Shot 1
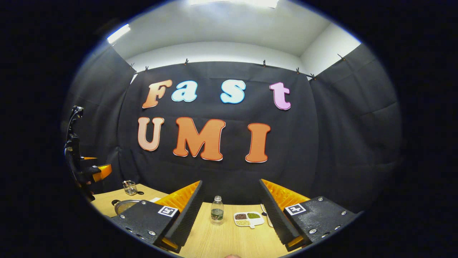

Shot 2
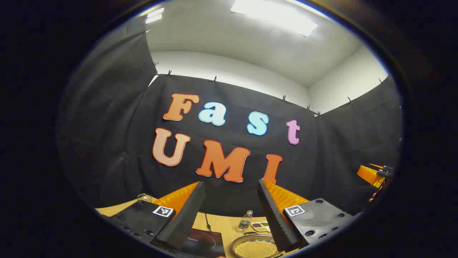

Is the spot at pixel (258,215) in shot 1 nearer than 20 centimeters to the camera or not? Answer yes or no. No.
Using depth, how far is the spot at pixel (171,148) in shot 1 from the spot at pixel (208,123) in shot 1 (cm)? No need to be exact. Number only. 33
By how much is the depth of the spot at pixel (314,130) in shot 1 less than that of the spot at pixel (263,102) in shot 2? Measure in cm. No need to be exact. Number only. 28
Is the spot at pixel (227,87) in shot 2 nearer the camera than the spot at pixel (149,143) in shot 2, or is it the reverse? spot at pixel (149,143) in shot 2
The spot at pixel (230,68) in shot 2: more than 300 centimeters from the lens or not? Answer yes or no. No.
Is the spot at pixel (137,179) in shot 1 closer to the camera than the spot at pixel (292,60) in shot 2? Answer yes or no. Yes.
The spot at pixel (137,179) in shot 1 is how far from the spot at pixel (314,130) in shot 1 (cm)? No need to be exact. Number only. 162
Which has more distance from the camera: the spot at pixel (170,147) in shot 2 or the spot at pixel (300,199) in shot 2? spot at pixel (170,147) in shot 2
